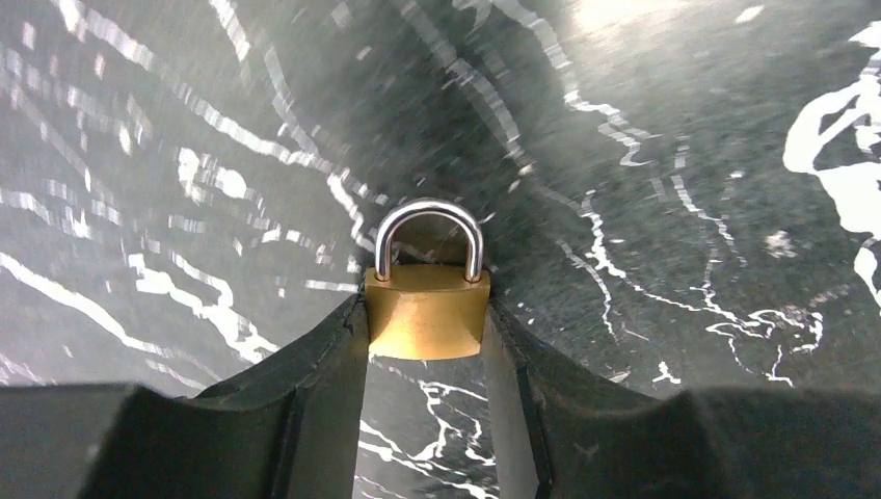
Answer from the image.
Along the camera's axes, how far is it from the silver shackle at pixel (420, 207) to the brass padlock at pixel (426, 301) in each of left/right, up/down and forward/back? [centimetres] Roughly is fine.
0 right, 3 down and 1 forward
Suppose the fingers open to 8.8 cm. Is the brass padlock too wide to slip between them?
No
